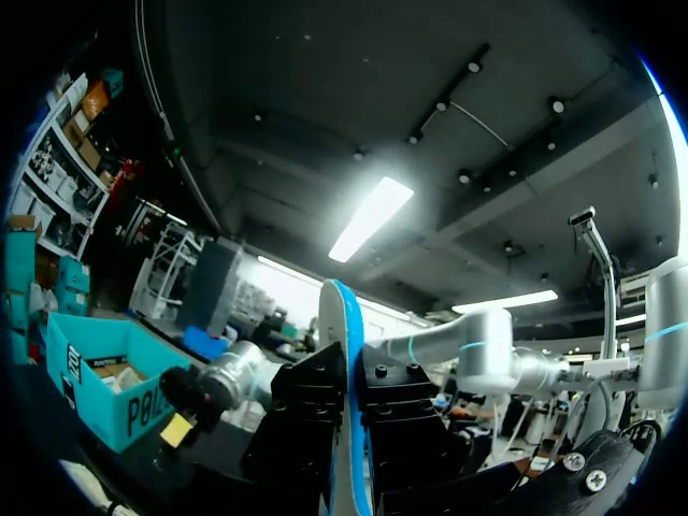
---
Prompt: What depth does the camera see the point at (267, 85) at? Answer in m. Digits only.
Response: 1.53

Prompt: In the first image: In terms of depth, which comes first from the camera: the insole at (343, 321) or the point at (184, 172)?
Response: insole at (343, 321)

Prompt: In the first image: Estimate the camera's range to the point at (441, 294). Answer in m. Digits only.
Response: 4.53

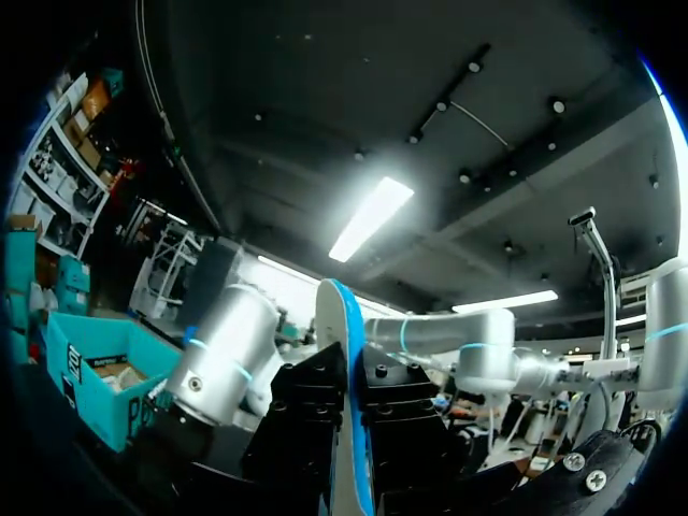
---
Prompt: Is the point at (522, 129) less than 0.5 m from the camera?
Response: nope

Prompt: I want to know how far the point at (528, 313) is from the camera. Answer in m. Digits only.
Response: 3.75

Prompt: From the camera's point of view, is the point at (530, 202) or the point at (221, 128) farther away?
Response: point at (221, 128)

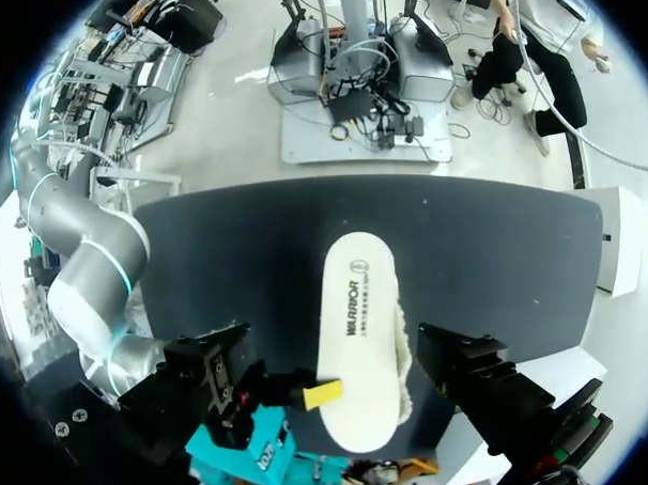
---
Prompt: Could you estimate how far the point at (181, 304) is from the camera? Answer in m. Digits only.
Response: 0.43

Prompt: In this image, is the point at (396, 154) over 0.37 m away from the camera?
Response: yep

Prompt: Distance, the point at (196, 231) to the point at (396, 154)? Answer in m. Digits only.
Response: 0.85

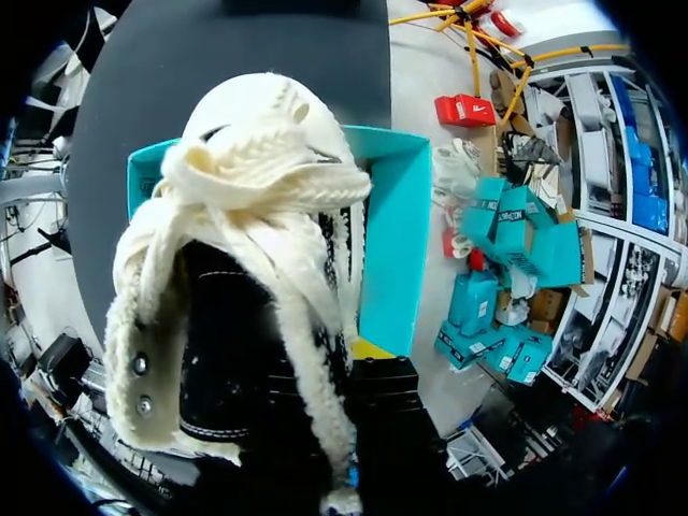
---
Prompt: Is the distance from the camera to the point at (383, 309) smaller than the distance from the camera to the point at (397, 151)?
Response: nope

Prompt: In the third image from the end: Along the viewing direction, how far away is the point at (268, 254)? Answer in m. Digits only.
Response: 4.45

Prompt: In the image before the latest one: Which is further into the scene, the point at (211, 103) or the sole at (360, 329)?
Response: point at (211, 103)

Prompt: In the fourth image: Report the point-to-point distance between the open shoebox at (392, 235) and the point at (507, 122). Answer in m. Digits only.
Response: 1.82

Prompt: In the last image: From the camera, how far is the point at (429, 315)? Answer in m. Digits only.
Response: 1.43

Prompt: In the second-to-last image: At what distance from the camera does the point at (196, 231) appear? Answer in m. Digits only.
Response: 0.40

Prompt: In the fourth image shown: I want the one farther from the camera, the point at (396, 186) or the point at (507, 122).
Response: point at (507, 122)

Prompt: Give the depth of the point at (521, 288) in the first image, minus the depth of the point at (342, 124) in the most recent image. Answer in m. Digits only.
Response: 2.84

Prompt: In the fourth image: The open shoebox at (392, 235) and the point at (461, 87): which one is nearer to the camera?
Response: open shoebox at (392, 235)

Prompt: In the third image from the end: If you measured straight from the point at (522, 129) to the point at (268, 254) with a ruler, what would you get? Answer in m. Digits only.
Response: 4.55

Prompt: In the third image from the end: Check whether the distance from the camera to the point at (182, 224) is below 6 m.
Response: yep

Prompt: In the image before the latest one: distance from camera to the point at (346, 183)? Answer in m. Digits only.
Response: 0.33

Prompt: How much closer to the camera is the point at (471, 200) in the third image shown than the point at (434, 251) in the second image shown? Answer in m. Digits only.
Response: 2.86

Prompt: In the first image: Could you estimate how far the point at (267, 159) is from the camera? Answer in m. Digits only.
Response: 2.54

